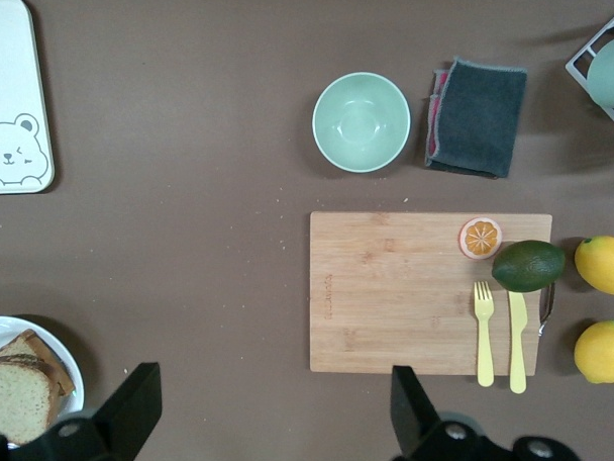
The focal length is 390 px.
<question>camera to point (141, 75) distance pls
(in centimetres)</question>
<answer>54 centimetres</answer>
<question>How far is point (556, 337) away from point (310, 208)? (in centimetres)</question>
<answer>41 centimetres</answer>
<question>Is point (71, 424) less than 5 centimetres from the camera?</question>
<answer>No</answer>
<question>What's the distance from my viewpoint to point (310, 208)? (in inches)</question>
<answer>22 inches</answer>
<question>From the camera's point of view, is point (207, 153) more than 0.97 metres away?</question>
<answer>No</answer>
